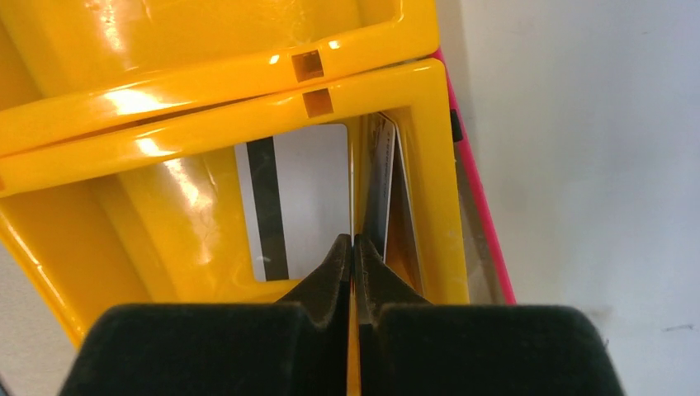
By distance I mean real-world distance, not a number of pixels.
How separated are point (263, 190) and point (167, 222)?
5.2 cm

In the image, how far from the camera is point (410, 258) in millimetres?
141

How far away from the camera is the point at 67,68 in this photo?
15.1cm

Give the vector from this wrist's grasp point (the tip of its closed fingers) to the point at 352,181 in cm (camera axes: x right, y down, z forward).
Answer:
(-0.1, -2.6, 3.0)

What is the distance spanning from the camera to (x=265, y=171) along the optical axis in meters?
0.17

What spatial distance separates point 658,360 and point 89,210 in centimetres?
34.9

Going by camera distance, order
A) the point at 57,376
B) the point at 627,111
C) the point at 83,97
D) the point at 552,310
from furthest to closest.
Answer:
the point at 57,376
the point at 627,111
the point at 83,97
the point at 552,310

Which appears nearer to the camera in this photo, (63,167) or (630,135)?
(63,167)

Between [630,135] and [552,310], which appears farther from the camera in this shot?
[630,135]

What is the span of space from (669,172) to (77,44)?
28.9 cm

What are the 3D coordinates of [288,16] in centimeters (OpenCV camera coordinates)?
(-2.9, -8.0, 15.2)

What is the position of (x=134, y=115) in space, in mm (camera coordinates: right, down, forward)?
(-55, -22, 88)

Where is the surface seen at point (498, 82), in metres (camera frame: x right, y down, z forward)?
(0.065, -0.056, 0.164)

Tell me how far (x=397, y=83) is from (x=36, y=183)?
0.10 meters

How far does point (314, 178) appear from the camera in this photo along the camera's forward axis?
0.18 m

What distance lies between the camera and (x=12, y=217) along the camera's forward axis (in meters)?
0.13

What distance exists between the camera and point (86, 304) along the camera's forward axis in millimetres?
155

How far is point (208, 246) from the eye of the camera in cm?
18.8

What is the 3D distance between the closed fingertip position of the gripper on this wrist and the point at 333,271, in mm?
50

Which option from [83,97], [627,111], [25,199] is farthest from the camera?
[627,111]

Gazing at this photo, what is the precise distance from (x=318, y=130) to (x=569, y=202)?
13.7cm

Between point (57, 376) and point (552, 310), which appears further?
point (57, 376)

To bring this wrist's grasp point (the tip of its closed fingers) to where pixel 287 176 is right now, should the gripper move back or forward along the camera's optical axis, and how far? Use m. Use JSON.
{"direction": "forward", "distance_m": 0.027}

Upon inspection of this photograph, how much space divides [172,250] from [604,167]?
0.751 ft

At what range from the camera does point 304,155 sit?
0.17 meters

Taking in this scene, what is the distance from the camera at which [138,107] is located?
8.8 centimetres

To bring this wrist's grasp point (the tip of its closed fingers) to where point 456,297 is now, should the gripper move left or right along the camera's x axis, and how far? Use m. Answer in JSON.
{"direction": "right", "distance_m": 0.036}
